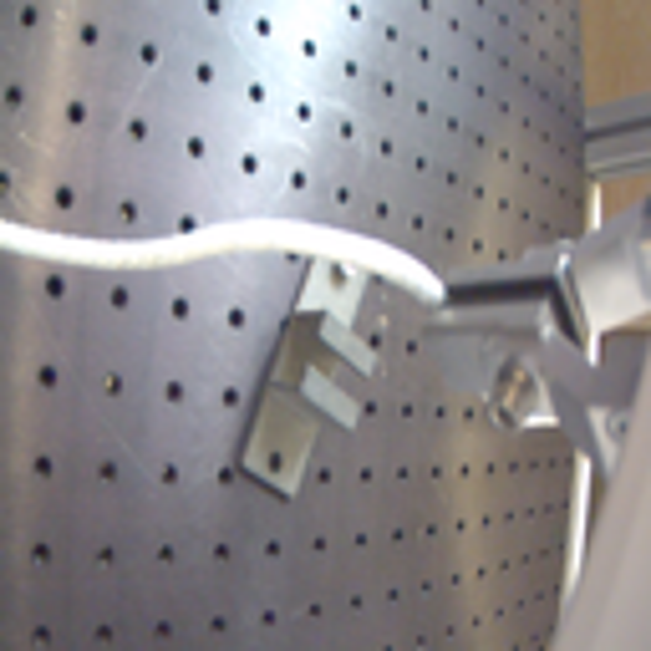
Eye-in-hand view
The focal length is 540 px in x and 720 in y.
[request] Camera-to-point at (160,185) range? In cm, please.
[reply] 19.9
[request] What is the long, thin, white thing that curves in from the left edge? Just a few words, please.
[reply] A white cord or cable
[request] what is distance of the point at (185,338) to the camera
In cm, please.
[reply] 20.6
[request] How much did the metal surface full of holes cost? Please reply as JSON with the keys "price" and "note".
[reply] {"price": null, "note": "The photo doesn't show what it cost, so I can't tell."}
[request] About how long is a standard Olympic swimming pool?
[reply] An Olympic swimming pool is 50 metres long.
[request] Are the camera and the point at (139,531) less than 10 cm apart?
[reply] no
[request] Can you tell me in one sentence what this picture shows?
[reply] A gripper holds the end of a white cord above a metal surface covered in rows of small holes, with a metal bracket or clip fixed to it.
